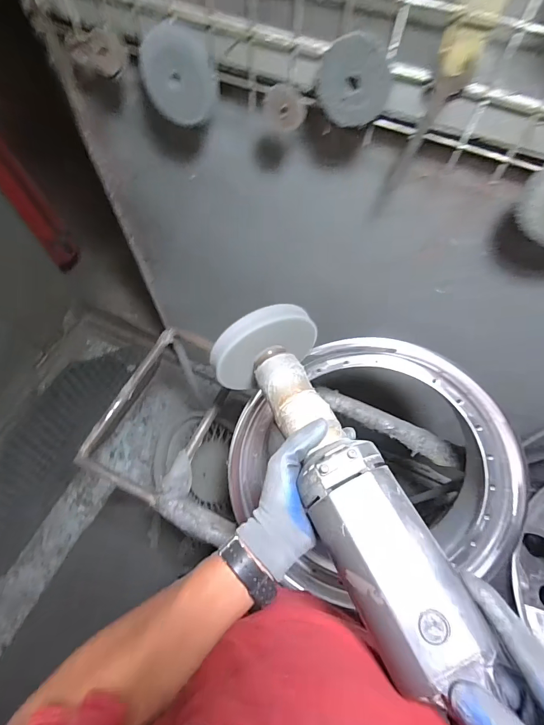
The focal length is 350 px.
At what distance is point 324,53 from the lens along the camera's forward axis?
40.3 centimetres

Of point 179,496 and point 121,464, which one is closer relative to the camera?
point 179,496

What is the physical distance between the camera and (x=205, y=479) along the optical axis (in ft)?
3.362

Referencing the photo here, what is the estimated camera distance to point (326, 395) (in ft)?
2.353

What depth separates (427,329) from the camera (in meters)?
0.776

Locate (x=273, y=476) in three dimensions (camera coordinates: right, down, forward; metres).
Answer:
(0.002, 0.120, 0.370)

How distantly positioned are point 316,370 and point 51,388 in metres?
1.263

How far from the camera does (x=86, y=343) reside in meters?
1.479

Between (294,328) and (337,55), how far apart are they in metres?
0.306

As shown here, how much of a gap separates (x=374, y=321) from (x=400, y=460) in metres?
0.698

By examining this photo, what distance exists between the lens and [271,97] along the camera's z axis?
1.493ft

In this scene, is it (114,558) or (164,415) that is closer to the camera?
(114,558)

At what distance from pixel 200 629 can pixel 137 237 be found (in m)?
0.848

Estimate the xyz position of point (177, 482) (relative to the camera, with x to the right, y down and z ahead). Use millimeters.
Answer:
(-170, 216, 637)

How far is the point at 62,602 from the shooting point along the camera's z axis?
1095mm

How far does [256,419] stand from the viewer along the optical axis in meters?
0.584

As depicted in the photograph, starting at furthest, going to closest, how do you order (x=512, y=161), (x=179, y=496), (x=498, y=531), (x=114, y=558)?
(x=114, y=558) > (x=179, y=496) > (x=498, y=531) > (x=512, y=161)

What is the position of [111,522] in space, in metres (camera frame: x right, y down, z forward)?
(-0.549, 0.547, 1.208)

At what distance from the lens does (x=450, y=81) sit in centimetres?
37.5

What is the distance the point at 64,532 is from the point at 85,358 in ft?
2.135

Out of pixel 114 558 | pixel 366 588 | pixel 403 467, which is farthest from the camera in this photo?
pixel 403 467

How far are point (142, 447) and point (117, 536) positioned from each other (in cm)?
30.6

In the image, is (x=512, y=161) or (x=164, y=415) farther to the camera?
(x=164, y=415)
